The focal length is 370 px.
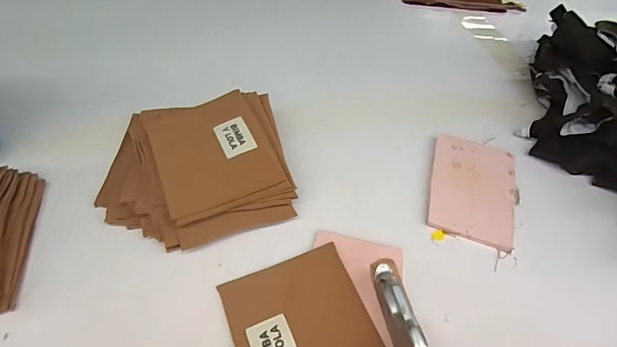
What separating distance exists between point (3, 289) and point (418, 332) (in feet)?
1.333

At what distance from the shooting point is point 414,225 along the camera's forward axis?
1.545 ft

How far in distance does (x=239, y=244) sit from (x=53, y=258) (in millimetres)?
203

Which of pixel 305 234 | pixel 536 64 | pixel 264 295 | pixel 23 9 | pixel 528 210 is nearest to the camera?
pixel 264 295

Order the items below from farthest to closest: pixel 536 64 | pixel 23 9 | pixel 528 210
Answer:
pixel 23 9
pixel 536 64
pixel 528 210

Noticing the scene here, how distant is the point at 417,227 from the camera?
470 mm

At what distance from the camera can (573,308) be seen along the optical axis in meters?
0.419

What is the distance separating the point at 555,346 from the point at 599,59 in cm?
47.1

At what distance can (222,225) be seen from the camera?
434mm

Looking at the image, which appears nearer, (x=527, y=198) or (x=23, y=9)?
(x=527, y=198)

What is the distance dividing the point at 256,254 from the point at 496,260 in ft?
0.942

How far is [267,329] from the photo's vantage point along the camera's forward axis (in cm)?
37.2

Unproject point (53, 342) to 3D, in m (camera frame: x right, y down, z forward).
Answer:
(-0.248, 0.165, 0.365)

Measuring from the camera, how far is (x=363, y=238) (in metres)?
0.458

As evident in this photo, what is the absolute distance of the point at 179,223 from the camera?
16.24 inches

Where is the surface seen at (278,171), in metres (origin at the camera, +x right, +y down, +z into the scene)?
(-0.037, -0.003, 0.466)

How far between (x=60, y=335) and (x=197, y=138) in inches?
9.99

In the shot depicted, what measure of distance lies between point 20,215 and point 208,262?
9.00 inches

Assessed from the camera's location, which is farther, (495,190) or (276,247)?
(495,190)

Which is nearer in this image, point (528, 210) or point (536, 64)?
point (528, 210)

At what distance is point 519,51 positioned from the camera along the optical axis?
792 mm

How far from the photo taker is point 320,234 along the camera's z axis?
453 millimetres

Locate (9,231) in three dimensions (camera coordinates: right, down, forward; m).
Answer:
(-0.330, 0.064, 0.414)
